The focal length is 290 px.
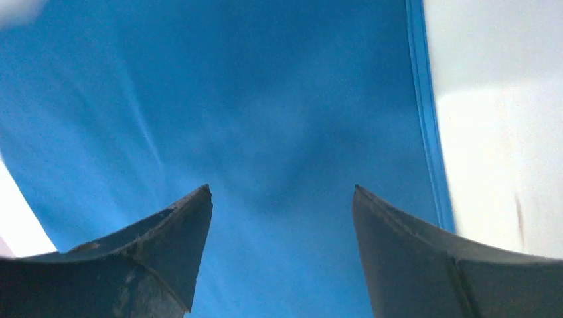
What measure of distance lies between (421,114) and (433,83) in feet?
0.058

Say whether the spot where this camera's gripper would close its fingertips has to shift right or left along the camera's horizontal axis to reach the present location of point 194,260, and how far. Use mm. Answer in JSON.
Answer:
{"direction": "left", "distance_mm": 36}

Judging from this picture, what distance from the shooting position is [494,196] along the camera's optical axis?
0.165m

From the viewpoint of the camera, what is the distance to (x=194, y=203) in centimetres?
12.1

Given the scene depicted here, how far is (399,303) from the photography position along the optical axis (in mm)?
90

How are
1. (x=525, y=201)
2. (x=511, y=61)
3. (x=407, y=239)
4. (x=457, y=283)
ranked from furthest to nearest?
(x=525, y=201), (x=511, y=61), (x=407, y=239), (x=457, y=283)

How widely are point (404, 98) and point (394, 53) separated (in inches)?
1.00

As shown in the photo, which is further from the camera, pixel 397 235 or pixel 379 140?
pixel 379 140

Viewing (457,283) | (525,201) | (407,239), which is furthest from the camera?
(525,201)

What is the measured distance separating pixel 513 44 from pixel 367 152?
87 millimetres

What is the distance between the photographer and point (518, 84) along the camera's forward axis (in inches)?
5.42

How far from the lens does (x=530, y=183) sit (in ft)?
0.507

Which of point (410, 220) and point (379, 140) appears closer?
point (410, 220)

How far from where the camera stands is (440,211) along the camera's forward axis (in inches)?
7.08

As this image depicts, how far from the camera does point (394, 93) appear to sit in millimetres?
159

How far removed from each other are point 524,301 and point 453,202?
0.471ft

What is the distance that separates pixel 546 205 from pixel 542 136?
4.2 centimetres

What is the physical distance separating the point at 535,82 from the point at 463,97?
2.9 centimetres

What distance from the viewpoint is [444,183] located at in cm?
17.2

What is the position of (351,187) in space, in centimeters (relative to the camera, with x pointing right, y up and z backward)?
(4.5, -1.9, -19.0)

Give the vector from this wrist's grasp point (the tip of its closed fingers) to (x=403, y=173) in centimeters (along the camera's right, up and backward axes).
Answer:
(7.6, 0.8, -2.7)

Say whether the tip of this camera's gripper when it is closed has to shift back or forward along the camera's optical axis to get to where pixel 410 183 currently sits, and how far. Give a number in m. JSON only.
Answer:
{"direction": "forward", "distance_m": 0.029}

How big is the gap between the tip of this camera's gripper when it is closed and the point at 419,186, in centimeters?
9.0

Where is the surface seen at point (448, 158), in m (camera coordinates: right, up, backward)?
(0.096, 0.001, -0.166)

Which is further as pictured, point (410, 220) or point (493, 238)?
point (493, 238)

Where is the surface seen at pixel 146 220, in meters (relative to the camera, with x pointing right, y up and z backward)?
(-0.048, -0.021, -0.099)

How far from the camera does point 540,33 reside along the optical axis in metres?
0.127
